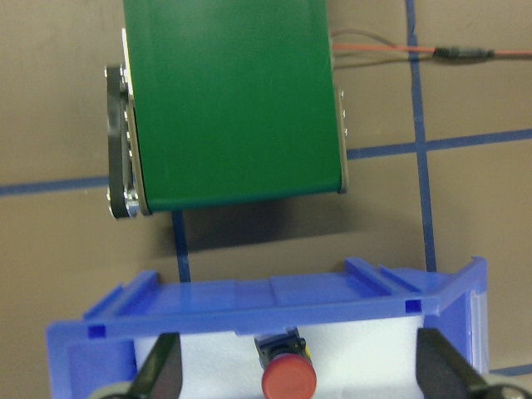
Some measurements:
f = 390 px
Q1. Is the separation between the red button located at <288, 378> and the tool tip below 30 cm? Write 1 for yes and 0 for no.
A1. 1

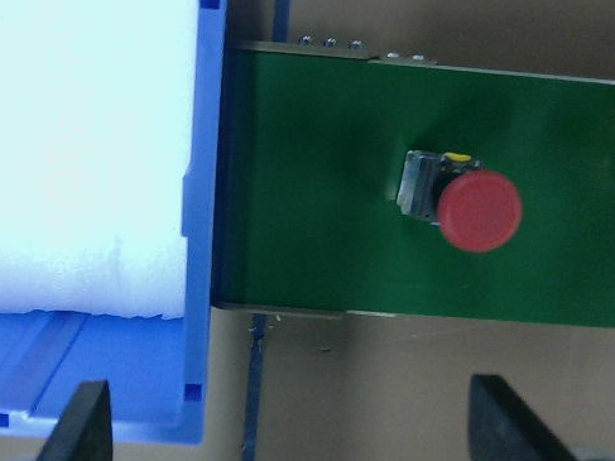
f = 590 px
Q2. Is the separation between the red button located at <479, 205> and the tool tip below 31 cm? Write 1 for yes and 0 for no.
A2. 1

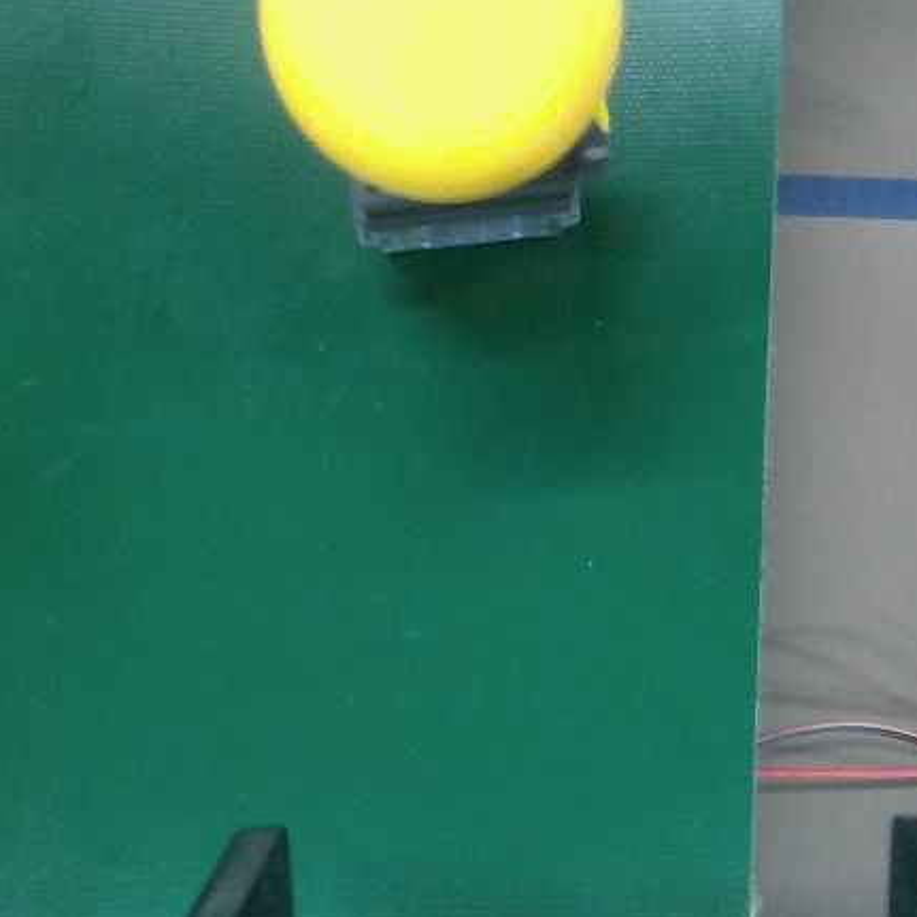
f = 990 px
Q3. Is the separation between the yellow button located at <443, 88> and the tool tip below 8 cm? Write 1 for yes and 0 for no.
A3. 0

